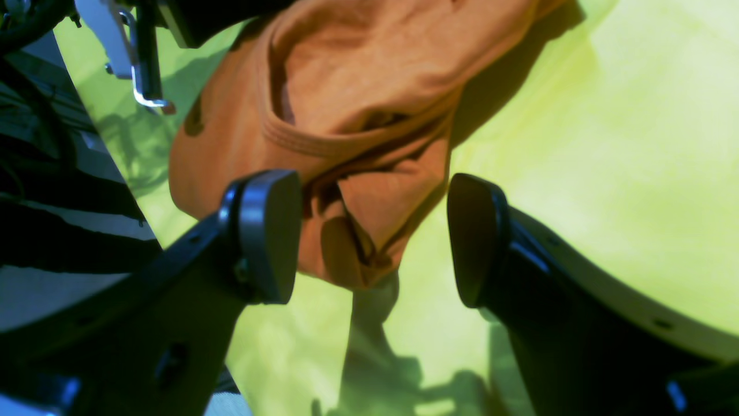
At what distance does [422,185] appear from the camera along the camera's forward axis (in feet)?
0.545

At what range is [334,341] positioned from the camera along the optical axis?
0.190 meters

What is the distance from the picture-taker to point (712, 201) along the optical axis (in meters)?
0.140

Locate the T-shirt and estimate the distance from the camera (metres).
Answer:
(358, 110), 0.145 metres

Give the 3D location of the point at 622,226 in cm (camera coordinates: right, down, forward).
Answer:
(12.2, 0.9, 15.2)

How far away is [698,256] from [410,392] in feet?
0.496

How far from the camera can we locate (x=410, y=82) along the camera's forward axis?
146 mm

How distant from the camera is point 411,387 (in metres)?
0.171

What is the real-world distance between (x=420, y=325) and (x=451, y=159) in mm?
98

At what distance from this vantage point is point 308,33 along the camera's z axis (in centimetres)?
16.6

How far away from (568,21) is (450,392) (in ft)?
0.704

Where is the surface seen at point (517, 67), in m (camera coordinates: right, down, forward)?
(0.086, -0.083, 0.185)

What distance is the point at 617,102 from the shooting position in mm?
162

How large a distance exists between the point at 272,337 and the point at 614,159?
0.218 metres

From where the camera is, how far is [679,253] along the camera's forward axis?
0.465ft
